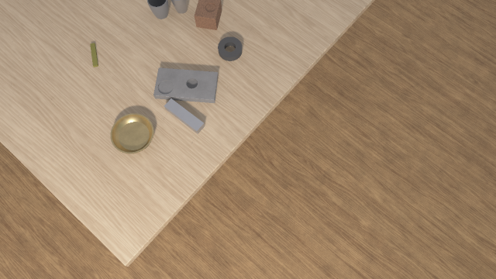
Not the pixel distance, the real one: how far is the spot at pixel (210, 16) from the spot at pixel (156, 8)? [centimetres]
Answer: 15.1
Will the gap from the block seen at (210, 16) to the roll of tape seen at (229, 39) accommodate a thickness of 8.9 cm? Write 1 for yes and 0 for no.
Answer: 0
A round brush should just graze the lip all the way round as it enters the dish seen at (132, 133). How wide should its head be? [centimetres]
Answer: 10.4
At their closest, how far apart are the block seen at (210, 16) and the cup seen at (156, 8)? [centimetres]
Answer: 8.4
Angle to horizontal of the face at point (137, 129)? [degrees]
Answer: 0
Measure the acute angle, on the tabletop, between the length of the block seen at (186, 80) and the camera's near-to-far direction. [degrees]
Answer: 84
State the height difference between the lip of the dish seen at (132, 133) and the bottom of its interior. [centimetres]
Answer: 1.9
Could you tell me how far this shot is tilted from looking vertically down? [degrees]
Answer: 20
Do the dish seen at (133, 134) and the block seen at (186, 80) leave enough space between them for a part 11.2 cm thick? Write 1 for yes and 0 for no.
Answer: 0
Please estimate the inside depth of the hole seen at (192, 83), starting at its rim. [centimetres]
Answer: 1.4
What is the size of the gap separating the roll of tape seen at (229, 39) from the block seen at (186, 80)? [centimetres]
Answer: 5.2
